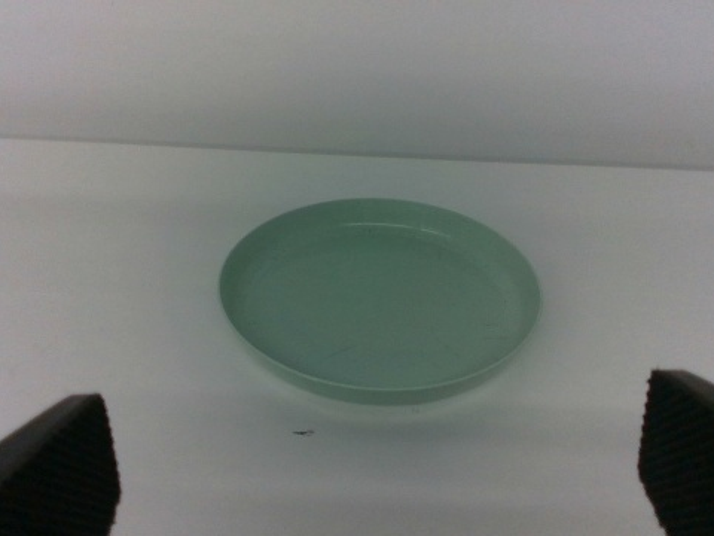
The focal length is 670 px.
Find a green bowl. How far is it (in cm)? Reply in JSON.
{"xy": [380, 295], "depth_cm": 41.7}
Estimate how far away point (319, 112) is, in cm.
61.1
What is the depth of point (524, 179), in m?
0.563
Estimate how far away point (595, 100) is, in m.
0.595
